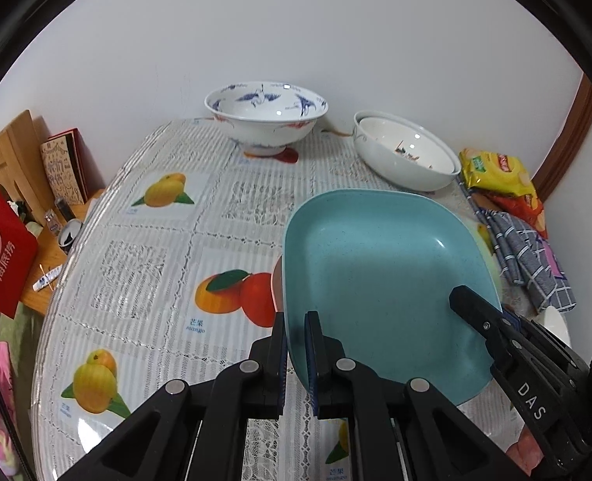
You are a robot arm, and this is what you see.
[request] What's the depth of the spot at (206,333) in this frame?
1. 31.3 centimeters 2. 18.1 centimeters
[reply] 2
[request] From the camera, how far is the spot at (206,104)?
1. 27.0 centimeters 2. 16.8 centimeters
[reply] 1
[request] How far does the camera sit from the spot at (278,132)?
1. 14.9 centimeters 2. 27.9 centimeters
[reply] 2
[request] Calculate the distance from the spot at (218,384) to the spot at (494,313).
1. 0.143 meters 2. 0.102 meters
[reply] 1
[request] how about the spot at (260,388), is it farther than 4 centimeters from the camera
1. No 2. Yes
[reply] 2
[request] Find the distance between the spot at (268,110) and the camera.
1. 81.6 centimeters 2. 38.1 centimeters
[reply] 2
